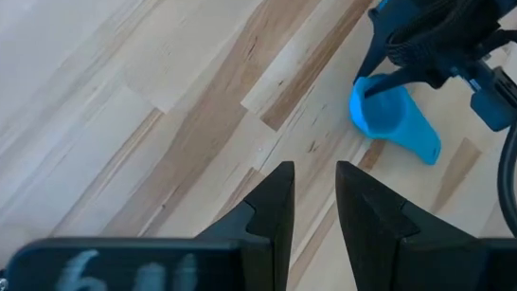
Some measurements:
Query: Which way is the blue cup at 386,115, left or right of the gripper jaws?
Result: Right.
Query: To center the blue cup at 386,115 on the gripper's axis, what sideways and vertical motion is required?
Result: Right by 8.3 centimeters, then down by 4.0 centimeters.
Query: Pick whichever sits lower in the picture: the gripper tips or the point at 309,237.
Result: The point at 309,237.
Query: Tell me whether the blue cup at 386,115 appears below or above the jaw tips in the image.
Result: Above.
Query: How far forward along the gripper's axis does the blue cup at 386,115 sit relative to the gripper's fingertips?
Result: 19.0 centimeters.
